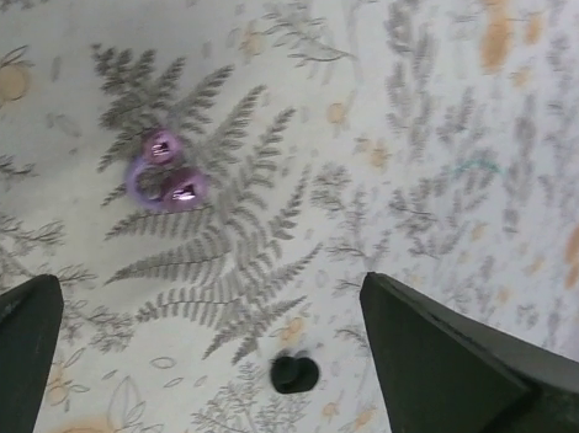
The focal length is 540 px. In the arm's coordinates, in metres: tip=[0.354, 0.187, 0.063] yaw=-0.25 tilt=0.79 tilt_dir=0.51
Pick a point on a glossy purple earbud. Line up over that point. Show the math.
Glossy purple earbud: at (184, 187)
Going straight down, the gripper lands at: (119, 227)
Error right in the image ~ 0.019 m
Error up in the image ~ 0.015 m
Image right, in the arm's axes = (cos(yaw), sin(yaw)) = (cos(-0.25), sin(-0.25)) = (0.969, -0.247)
Image up, in the arm's axes = (-sin(yaw), cos(yaw)) = (0.247, 0.969)
Move = error right * image right + error up * image up = 0.019 * (0.969, -0.247) + 0.015 * (0.247, 0.969) = (0.022, 0.010) m
New position = tip + move = (0.354, 0.187) + (0.022, 0.010) = (0.376, 0.197) m
Length of the move = sqrt(0.022**2 + 0.010**2) = 0.024 m
Lined up to begin with (within 0.02 m)? 0.024 >= 0.02, so no
